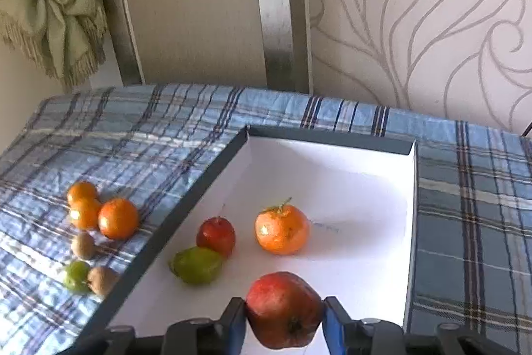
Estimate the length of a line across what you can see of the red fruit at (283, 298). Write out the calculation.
True size ≈ 3.0 cm
Endpoints: (281, 271), (289, 346)
Apparent size = √((289 − 281)² + (346 − 271)²) = 75 px
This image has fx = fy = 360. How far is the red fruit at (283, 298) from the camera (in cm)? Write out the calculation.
Depth = focal length × true size / apparent size = 360 × 3.0 / 75 = 14.4 cm
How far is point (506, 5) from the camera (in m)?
0.376
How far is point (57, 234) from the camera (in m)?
0.318
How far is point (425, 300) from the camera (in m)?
0.235
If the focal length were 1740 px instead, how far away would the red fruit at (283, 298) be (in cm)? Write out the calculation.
Depth = focal length × true size / apparent size = 1740 × 3.0 / 75 = 69.6 cm
